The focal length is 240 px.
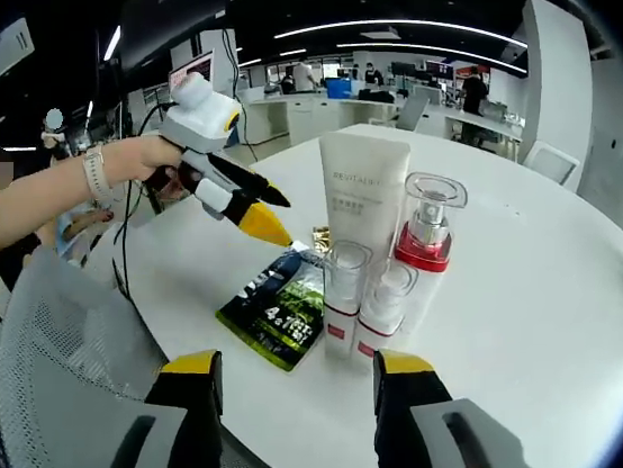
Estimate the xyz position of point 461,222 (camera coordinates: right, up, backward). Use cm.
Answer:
(27.8, 2.6, -37.8)

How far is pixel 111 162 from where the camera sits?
0.580ft

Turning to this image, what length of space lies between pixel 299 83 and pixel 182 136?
4.548 metres

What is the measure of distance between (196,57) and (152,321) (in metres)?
0.719

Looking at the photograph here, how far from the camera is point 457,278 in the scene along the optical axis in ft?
0.898

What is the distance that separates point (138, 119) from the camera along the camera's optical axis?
12.629 ft

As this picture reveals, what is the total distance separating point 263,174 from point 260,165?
0.259ft

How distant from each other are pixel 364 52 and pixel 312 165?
5.740 meters

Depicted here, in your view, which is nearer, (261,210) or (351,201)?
(351,201)

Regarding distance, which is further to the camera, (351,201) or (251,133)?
(251,133)

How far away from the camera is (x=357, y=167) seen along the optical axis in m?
0.139

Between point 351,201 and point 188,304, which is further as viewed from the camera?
point 188,304

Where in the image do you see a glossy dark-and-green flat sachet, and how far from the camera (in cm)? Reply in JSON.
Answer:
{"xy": [271, 311], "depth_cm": 25.5}

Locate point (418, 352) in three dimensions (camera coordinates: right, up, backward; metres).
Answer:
(0.110, -0.117, -0.200)

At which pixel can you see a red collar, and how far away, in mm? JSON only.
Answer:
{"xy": [426, 236], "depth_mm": 132}

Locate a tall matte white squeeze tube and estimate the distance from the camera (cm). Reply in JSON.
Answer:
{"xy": [362, 209], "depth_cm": 14.9}

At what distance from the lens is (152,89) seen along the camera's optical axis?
3.680 meters

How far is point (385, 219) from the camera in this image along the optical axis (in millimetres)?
144

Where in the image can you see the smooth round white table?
[527,316]

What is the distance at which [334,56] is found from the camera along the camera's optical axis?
4553 millimetres

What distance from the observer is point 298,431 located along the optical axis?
0.489 ft
